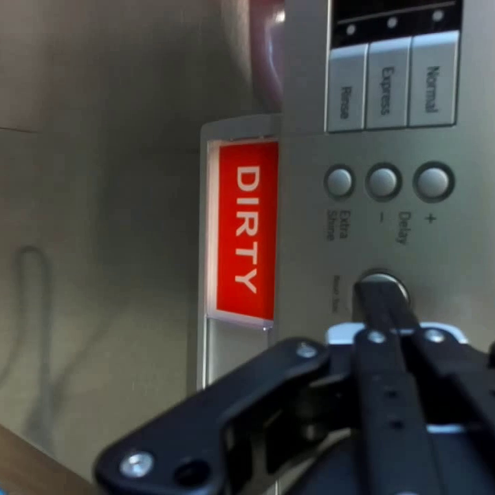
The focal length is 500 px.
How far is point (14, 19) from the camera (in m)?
0.38
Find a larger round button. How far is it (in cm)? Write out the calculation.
Pixel: (383, 177)
Edges: (383, 163), (383, 200)
Apparent size = 200 - 163 = 37 px
Actual size ≈ 1.2 cm
Distance = focal length · actual size / apparent size = 500 · 1.2 / 37 = 16.2 cm
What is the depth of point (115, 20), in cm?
29.8
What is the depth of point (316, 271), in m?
0.19
